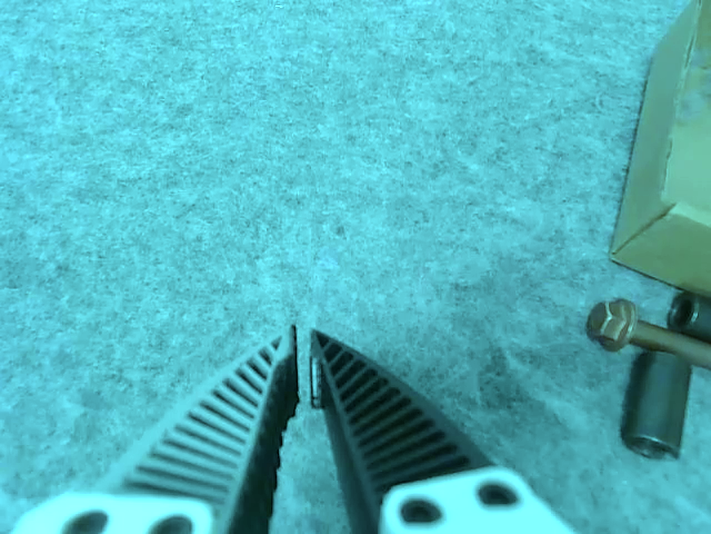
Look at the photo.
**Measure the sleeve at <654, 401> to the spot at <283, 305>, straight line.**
13.1 centimeters.

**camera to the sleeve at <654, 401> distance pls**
16.7 centimeters.

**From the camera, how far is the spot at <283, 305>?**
18.8 centimeters.

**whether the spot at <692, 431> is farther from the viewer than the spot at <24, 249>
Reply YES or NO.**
NO.

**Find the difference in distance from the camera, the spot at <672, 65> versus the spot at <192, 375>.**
5.2 centimeters.

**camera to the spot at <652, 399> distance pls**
16.7 centimeters.

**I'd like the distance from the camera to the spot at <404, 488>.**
7.7 centimeters.

